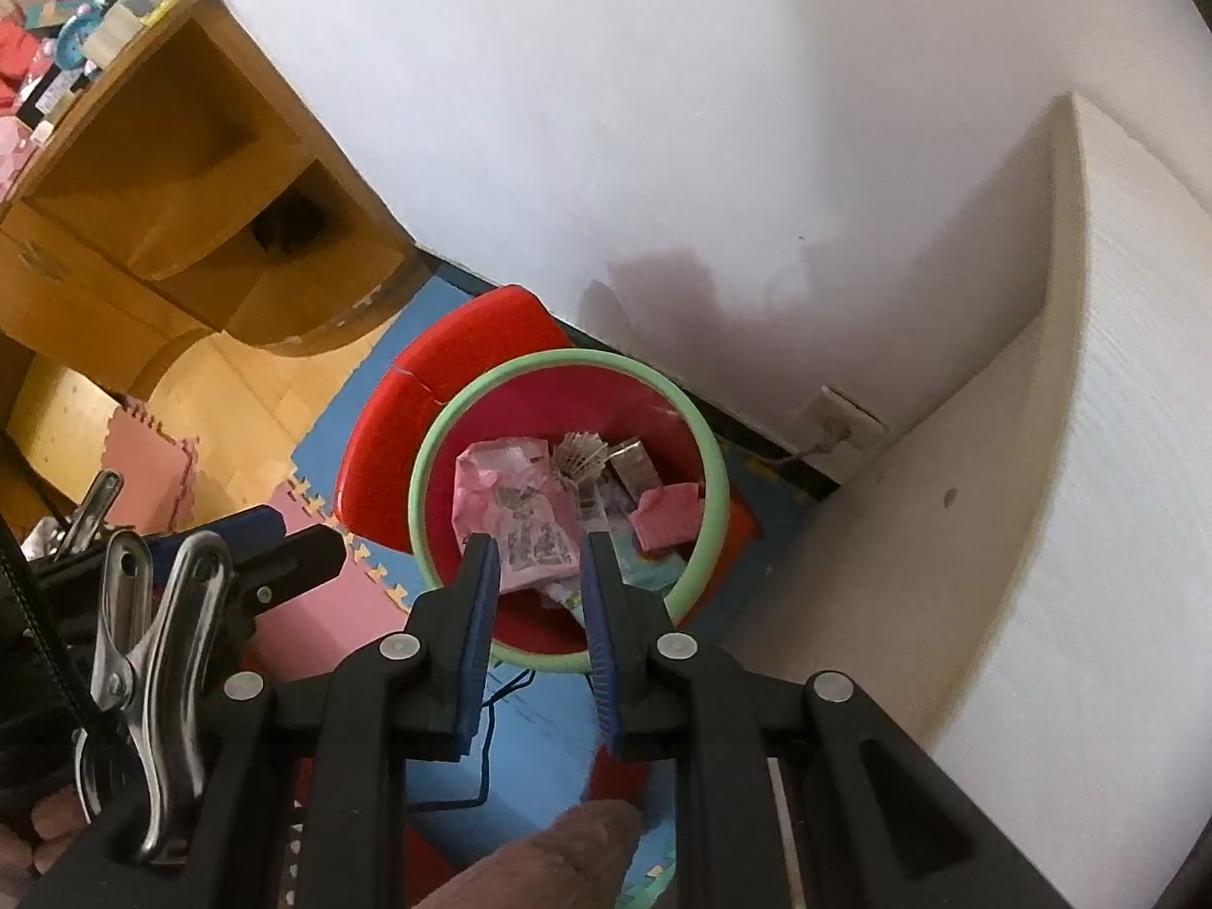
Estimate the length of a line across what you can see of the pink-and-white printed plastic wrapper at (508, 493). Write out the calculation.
Physical size ≈ 13.1 cm
Endpoints: (497, 440), (529, 586)
Size in the image = sqrt((529 - 497)^2 + (586 - 440)^2) = 149 px
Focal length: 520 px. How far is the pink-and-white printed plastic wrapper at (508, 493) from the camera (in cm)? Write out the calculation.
Distance from the camera = focal length * physical size / size in the image = 520 * 13.1 / 149 = 45.7 cm
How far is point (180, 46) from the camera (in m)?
0.448
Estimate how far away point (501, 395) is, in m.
0.434
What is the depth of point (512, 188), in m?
0.517
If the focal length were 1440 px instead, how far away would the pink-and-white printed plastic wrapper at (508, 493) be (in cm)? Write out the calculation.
Distance from the camera = focal length * physical size / size in the image = 1440 * 13.1 / 149 = 126.6 cm
